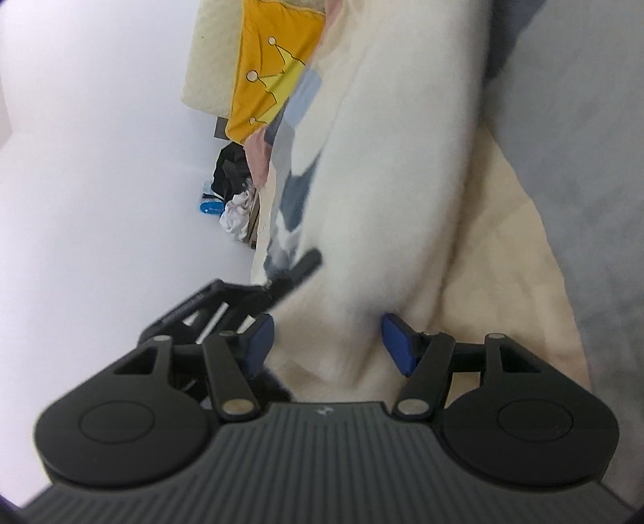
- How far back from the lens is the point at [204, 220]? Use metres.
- The depth is 1.497 metres.
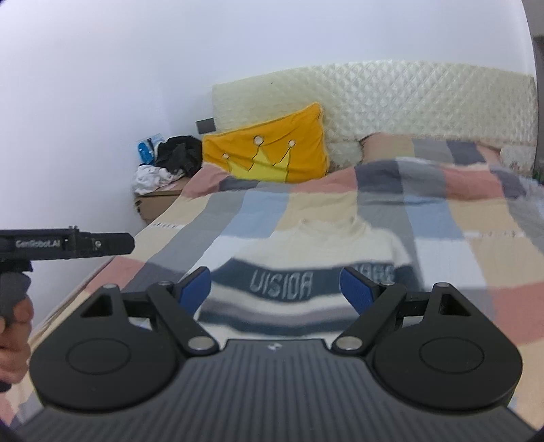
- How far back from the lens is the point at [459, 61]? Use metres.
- The depth is 0.821 metres.
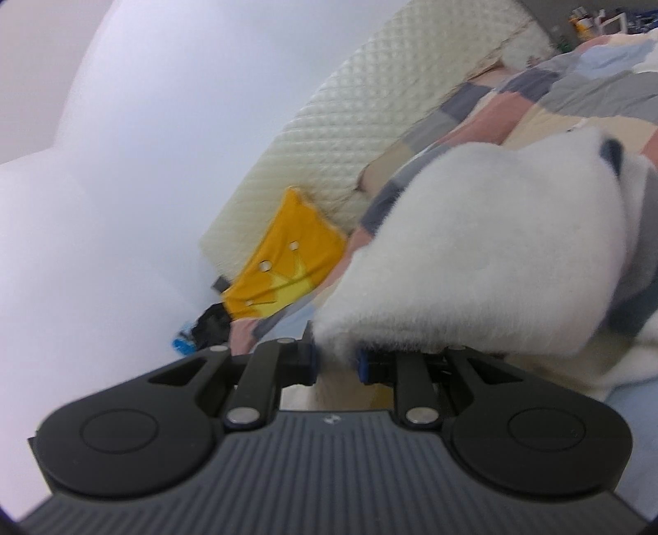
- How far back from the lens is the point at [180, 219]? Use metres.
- The depth is 1.472 metres.
